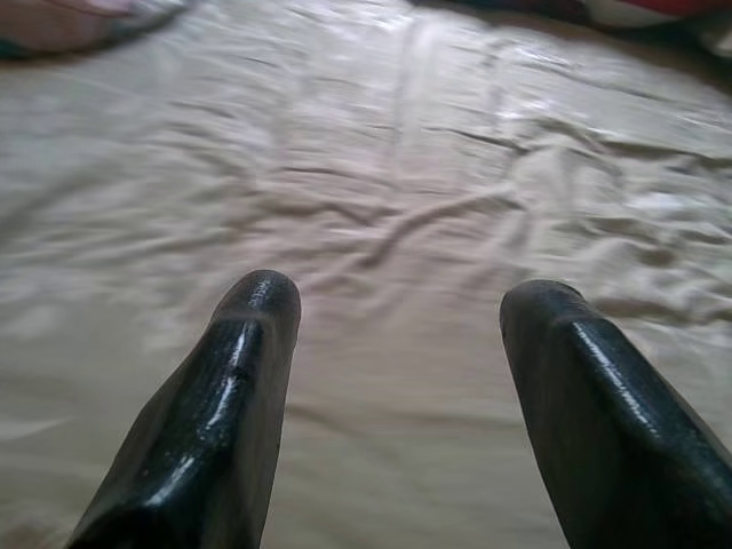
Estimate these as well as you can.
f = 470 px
- What's the distance from my viewpoint to point column 342, row 65?
- Around 657 millimeters
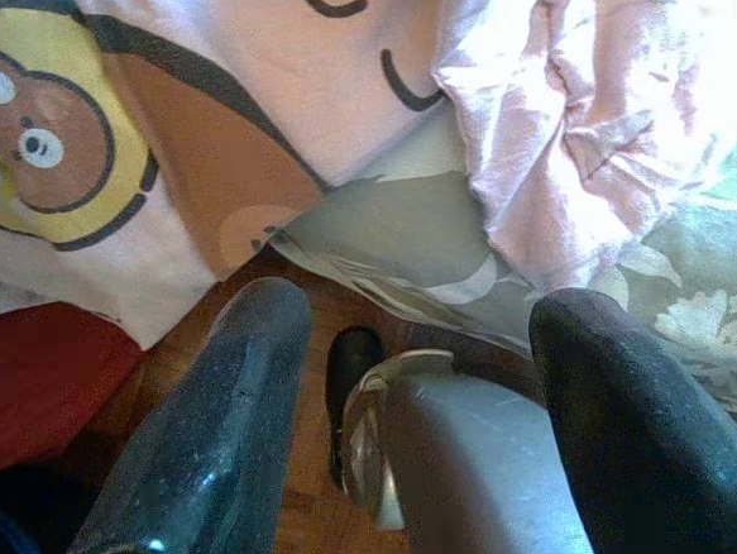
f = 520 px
- What's the distance from my viewpoint to point column 613, row 75?
- Around 191 millimeters
